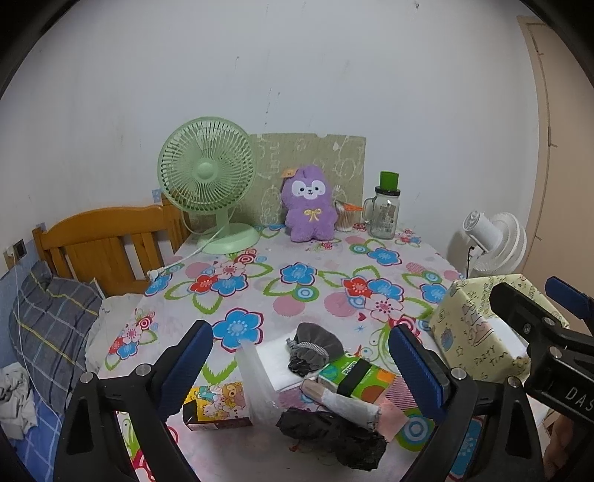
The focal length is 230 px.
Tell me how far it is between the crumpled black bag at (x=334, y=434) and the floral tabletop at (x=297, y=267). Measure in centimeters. about 35.6 cm
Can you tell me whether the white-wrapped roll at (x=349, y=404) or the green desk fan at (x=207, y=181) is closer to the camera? the white-wrapped roll
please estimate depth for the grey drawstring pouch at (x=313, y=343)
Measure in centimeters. about 24.2 cm
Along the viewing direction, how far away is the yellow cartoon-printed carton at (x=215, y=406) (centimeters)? about 19.1 cm
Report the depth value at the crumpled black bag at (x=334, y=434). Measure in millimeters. about 157 mm
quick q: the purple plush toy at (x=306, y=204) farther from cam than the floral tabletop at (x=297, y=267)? yes
